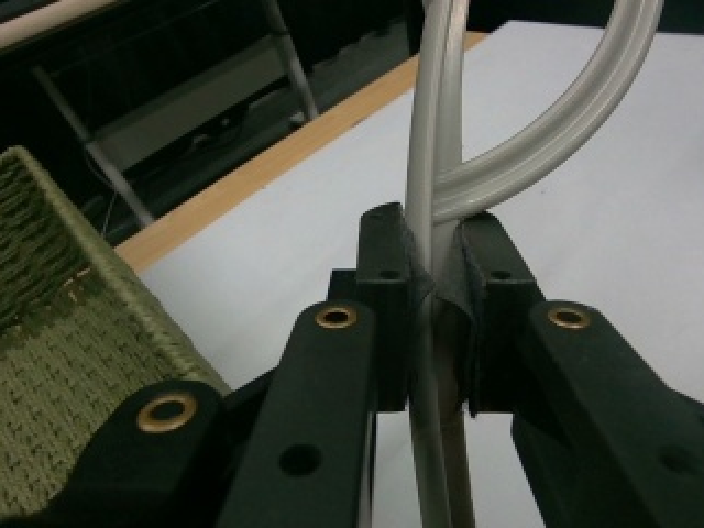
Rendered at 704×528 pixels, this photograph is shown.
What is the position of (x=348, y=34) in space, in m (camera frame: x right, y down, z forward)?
(-0.012, -1.152, 2.394)

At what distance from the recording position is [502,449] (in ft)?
0.75

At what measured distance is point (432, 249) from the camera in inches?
3.91

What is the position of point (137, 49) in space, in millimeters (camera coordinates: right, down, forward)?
(-668, -673, 1553)

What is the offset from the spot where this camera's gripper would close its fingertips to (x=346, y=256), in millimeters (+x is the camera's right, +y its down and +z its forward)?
(-23, -8, 255)

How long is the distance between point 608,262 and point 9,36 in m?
1.23

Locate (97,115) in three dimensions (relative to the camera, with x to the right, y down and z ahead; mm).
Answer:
(-778, -458, 1538)

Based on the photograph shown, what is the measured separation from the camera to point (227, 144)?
2.08m

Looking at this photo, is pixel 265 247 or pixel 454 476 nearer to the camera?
pixel 454 476

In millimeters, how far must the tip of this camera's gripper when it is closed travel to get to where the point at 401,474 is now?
163

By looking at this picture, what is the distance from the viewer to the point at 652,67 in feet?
1.46

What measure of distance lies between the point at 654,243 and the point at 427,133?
0.26m

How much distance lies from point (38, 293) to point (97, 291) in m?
0.04

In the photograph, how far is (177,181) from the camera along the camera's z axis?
1948mm

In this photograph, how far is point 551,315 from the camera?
7.5 cm

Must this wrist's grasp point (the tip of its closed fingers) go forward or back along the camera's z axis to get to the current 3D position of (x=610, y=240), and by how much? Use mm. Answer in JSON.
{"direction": "forward", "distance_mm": 193}

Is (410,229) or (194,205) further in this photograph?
(194,205)

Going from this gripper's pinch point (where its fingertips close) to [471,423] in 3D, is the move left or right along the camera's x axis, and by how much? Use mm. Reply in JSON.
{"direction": "right", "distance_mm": 43}

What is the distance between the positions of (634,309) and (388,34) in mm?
2602

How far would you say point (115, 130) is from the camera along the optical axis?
5.197ft

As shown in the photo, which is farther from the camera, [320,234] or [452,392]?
[320,234]

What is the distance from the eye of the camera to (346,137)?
500mm

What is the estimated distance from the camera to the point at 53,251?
15.90 inches

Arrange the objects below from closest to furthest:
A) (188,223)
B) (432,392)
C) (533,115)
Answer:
(432,392), (533,115), (188,223)

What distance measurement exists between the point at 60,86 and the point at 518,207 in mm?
1526

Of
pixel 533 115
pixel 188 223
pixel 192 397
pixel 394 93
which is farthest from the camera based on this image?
pixel 394 93
